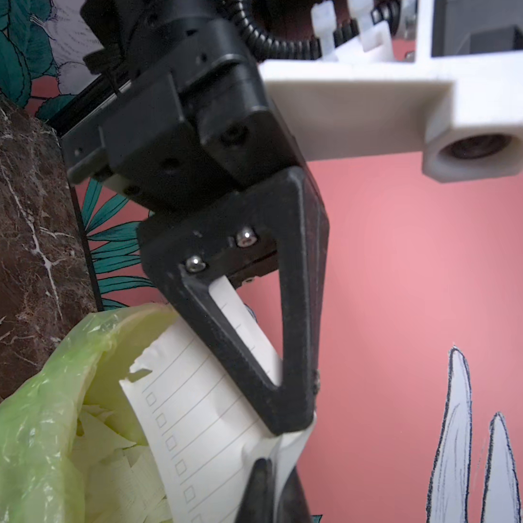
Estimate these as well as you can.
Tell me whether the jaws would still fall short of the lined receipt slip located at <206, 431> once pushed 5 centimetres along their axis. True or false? false
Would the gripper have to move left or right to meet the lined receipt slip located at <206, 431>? left
